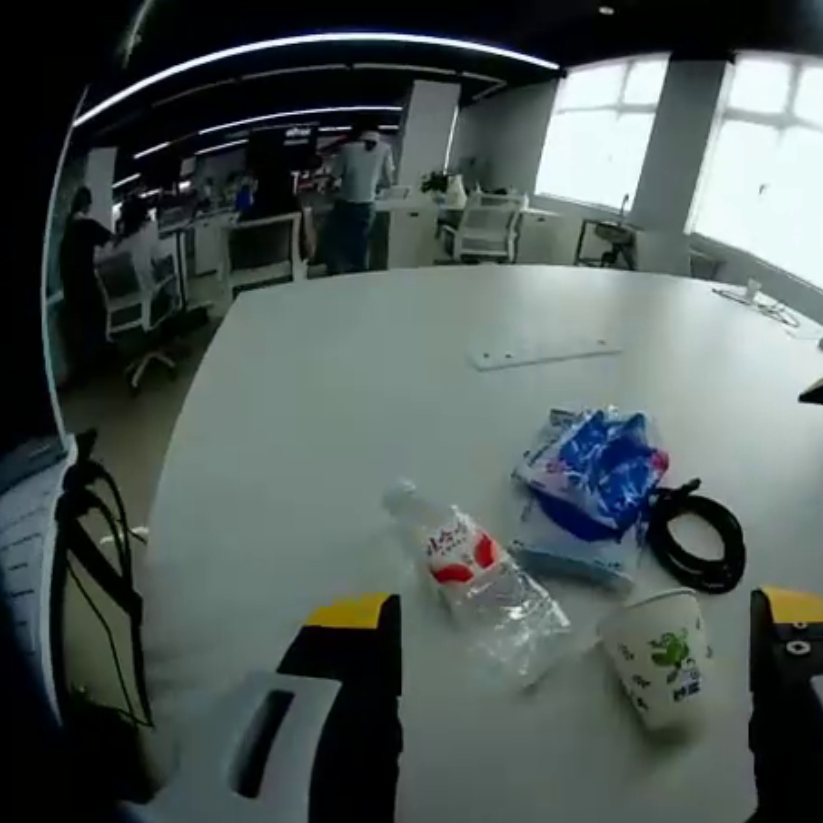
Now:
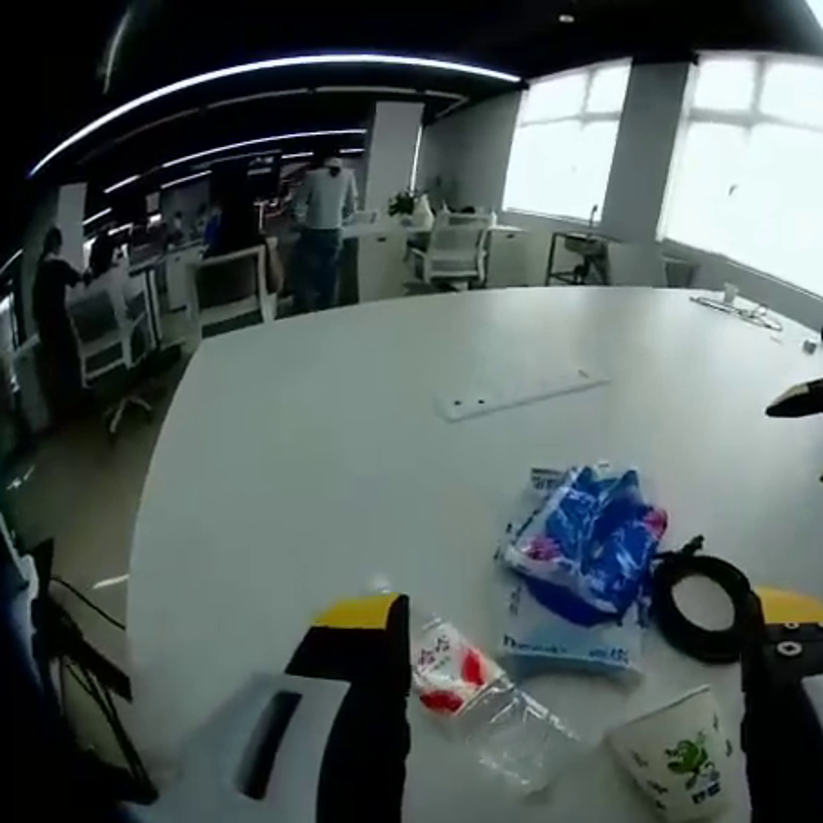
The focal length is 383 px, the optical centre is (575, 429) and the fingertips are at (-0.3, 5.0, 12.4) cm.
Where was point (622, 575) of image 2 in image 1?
[624, 498]
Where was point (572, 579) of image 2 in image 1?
[580, 495]
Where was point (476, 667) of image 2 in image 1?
[488, 549]
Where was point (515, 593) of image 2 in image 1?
[527, 506]
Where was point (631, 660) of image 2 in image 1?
[626, 572]
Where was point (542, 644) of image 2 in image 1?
[547, 550]
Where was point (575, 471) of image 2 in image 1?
[588, 413]
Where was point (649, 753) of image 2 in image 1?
[635, 644]
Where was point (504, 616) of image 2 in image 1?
[515, 524]
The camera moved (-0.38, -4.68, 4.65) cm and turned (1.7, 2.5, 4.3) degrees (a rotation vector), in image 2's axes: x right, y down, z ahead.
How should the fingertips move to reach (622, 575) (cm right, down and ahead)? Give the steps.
Match in image 1: (624, 498)
Lens distortion: too large to triangulate
Depth by eye ~ 28.7 cm
Right of the camera ~ 3.7 cm
Down from the camera ~ 11.6 cm
From the fingertips = (right, down, depth) - fingertips = (3.7, 11.6, 28.7) - (-0.3, 5.0, 12.4) = (4.0, 6.6, 16.3) cm
Would closing now pinch that exact spot? no
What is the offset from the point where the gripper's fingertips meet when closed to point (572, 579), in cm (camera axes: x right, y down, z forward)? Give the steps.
Match in image 1: (580, 495)
Lens distortion: too large to triangulate
Depth by eye ~ 26.3 cm
Right of the camera ~ -0.2 cm
Down from the camera ~ 10.9 cm
From the fingertips = (right, down, depth) - fingertips = (-0.2, 10.9, 26.3) - (-0.3, 5.0, 12.4) = (0.1, 5.9, 13.9) cm
Would closing now pinch that exact spot? no
